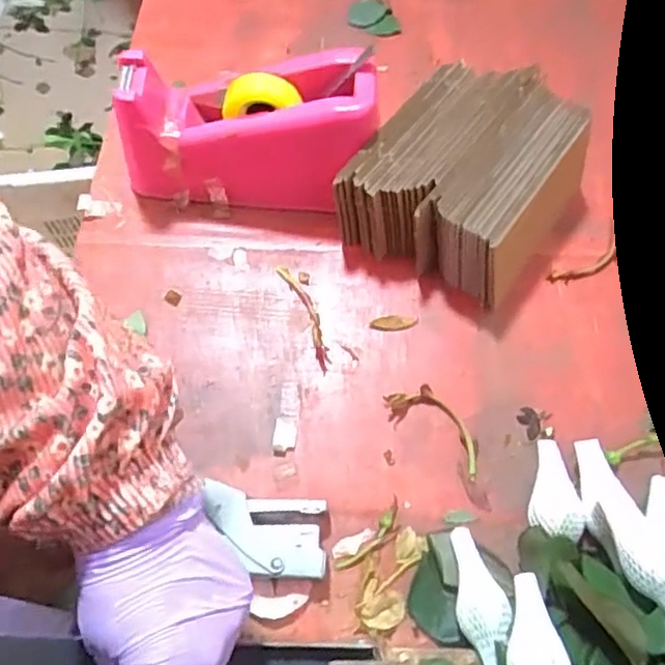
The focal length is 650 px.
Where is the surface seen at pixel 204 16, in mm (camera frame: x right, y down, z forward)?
(-127, -313, 639)

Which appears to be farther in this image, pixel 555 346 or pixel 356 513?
pixel 555 346

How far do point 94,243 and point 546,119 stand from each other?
366mm

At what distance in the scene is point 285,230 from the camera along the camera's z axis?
1.736 feet

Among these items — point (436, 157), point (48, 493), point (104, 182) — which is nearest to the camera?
point (48, 493)

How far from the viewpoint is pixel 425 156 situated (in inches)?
18.09

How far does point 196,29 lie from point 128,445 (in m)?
0.482

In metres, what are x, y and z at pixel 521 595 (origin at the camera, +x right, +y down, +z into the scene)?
(0.107, 0.149, 0.366)

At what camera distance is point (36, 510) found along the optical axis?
0.917 ft

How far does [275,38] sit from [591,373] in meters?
0.418

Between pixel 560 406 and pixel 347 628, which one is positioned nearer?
pixel 347 628

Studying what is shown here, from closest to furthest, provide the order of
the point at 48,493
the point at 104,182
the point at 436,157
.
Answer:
the point at 48,493 < the point at 436,157 < the point at 104,182

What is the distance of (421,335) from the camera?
0.488 metres

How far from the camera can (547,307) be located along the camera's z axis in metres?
0.495

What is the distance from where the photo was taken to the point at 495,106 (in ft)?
1.558

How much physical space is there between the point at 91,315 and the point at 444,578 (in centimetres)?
27.0

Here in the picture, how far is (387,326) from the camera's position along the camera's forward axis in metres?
0.491

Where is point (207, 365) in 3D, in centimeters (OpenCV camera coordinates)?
(-9.3, 2.4, 48.2)

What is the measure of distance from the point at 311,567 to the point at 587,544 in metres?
0.178

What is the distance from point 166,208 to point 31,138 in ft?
4.474

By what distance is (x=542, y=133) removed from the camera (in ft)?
1.514

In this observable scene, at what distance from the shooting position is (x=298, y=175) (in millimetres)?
503
